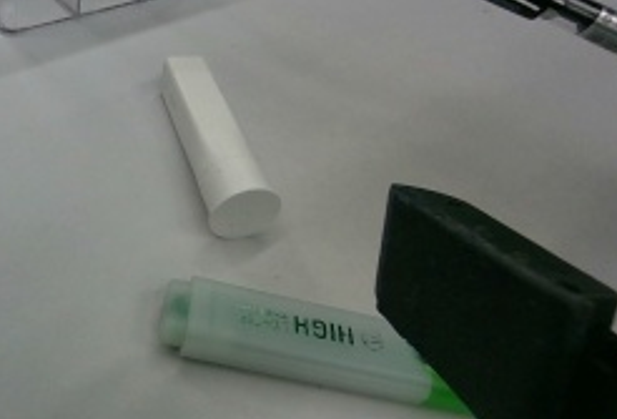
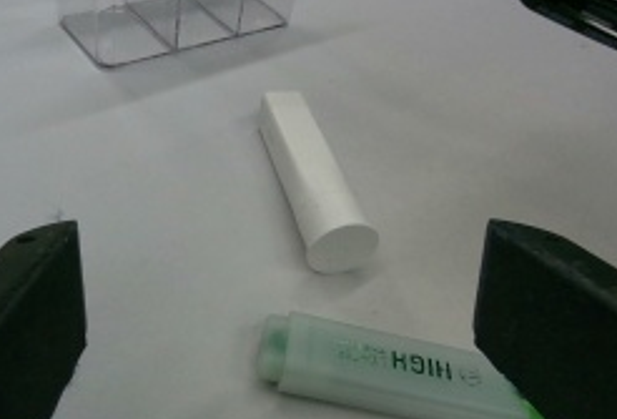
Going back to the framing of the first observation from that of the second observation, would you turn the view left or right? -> right
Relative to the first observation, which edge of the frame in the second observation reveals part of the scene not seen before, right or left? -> left
